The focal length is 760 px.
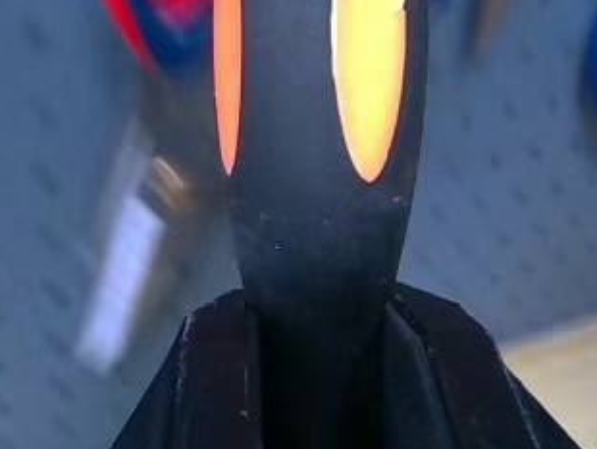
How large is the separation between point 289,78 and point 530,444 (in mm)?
43

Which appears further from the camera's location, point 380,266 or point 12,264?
point 12,264

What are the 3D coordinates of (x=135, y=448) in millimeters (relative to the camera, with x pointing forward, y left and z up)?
(71, 16, -21)

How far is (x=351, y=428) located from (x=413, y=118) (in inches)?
1.44

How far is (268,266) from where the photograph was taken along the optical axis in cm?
8.5

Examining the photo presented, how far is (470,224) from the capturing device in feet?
1.214

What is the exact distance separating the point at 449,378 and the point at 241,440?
0.071ft

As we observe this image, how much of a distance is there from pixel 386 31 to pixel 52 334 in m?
0.243

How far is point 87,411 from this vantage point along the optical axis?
324 mm

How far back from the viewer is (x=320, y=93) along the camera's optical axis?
80 mm

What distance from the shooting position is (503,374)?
7.6 cm

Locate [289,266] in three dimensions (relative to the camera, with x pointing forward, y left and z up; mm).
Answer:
(84, 1, -5)

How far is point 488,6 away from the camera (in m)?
0.295

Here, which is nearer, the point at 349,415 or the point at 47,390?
the point at 349,415

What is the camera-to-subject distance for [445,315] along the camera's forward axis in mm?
86

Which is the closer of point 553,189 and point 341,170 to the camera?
point 341,170

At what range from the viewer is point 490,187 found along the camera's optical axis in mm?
360

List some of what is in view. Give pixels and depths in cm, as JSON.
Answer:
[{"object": "handle", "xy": [312, 68], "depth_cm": 8.0}]
